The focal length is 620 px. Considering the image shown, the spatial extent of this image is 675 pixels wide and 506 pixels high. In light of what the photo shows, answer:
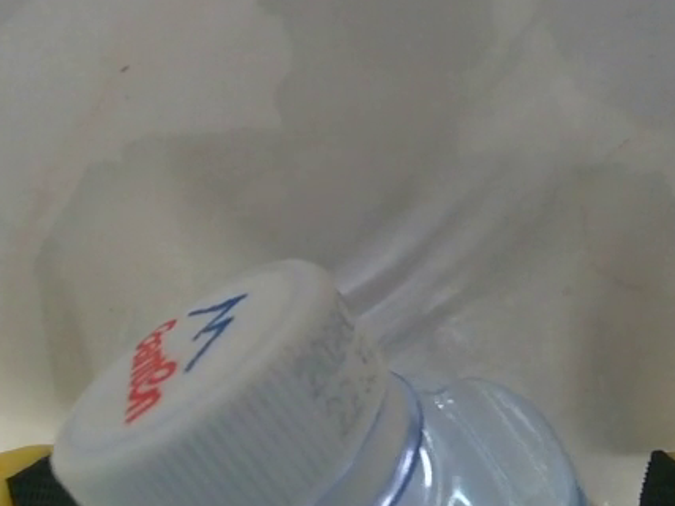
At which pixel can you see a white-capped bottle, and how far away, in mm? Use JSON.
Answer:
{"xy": [223, 413], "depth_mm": 70}

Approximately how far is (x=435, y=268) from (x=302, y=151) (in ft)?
0.08

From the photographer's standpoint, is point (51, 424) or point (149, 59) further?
point (51, 424)

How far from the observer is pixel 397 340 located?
0.10m

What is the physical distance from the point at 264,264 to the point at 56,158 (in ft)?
0.11

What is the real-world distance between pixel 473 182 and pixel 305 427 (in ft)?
0.13

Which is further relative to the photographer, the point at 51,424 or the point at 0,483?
the point at 51,424

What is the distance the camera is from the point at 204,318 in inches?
3.39

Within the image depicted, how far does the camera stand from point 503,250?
0.291 feet

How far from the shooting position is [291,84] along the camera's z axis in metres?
0.08

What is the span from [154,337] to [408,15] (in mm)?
56

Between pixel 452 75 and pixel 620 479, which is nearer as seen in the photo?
pixel 452 75

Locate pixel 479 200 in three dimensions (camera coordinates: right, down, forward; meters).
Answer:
(0.020, -0.007, 0.086)

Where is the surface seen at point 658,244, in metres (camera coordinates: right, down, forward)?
(0.047, -0.001, 0.089)

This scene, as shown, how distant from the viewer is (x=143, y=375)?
0.08 meters

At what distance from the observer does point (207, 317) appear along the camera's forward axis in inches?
3.39

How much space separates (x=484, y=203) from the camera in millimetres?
86

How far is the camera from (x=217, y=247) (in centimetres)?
9.2
